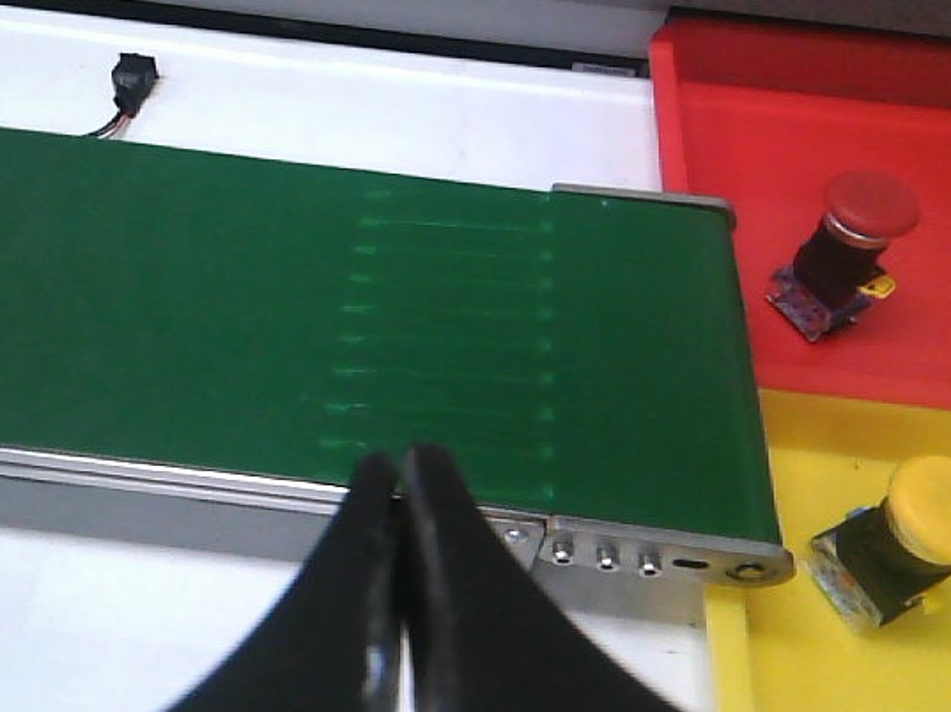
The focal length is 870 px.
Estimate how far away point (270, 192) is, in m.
0.368
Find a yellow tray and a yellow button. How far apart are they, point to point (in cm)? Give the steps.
Yellow tray: at (792, 665), depth ≈ 32.4 cm
Yellow button: at (928, 486), depth ≈ 29.2 cm
Difference in the image plane ≈ 8.0 cm
Depth difference = 32.4 - 29.2 = 3.2 cm
Total distance = √(difference in the image plane² + depth difference²) = √(8.0² + 3.2²) = 8.6 cm
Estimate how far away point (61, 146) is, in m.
0.379
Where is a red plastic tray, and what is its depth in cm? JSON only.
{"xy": [767, 107], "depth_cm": 52.3}
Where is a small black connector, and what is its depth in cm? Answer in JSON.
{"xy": [135, 71], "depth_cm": 50.1}
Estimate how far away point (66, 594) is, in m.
0.336
